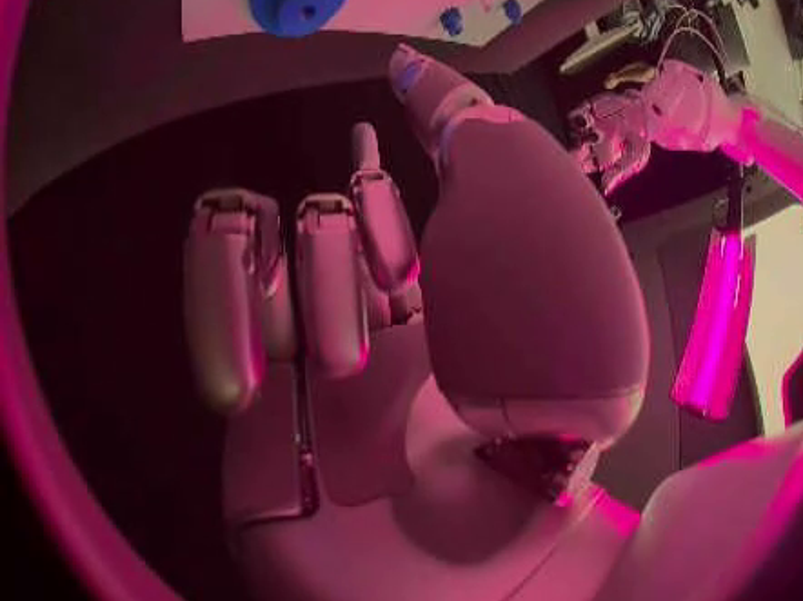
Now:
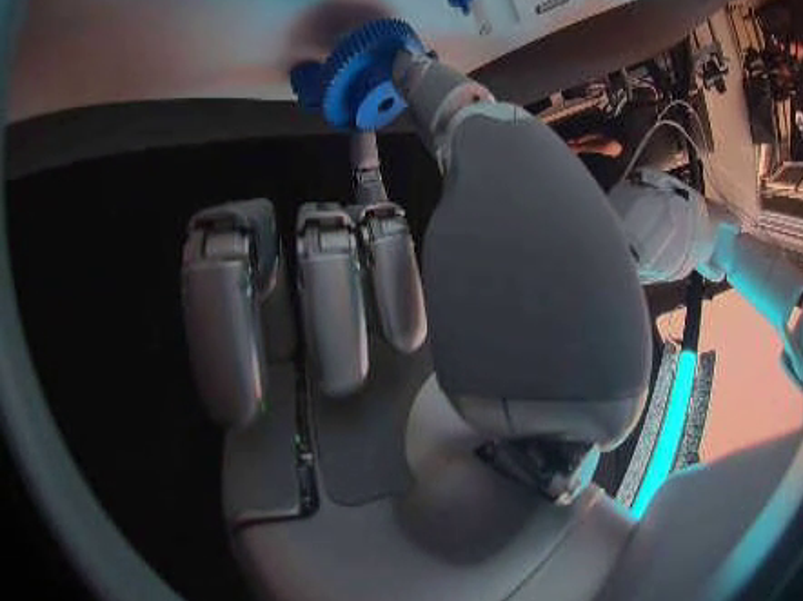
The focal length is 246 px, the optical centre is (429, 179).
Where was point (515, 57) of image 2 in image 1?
out of view
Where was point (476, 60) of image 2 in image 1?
[533, 0]
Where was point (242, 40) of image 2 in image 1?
out of view
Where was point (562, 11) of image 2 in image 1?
out of view
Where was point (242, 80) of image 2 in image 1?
[415, 20]
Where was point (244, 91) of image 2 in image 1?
[411, 28]
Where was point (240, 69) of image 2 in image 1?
[419, 12]
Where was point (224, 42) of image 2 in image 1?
out of view
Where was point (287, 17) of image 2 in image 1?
out of view
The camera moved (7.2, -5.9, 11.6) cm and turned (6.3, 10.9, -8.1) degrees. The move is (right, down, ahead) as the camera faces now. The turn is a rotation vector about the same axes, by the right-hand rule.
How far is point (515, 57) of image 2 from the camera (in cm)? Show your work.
Same point in image 1: out of view, so can't triangulate
Depth ≈ 25.0 cm
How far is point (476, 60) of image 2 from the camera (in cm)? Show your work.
Same point in image 1: (533, 0)
Lens distortion: too large to triangulate
Depth ≈ 23.0 cm
